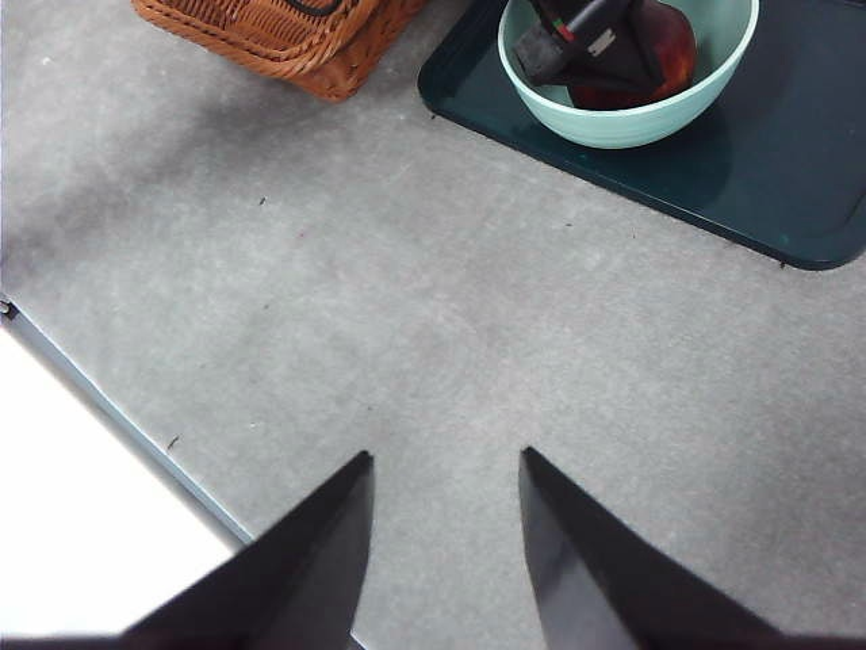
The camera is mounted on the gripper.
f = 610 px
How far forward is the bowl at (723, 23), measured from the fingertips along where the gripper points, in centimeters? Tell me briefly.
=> To be level with the bowl at (723, 23), the gripper must still advance 22.7cm.
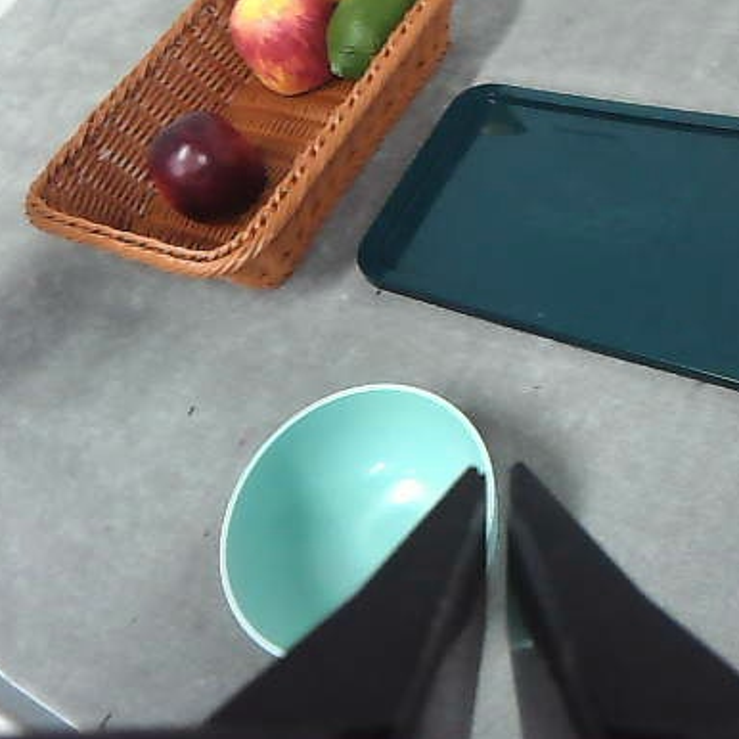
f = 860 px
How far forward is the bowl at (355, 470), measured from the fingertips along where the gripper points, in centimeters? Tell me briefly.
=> To be level with the bowl at (355, 470), the gripper must still advance 25.7cm.
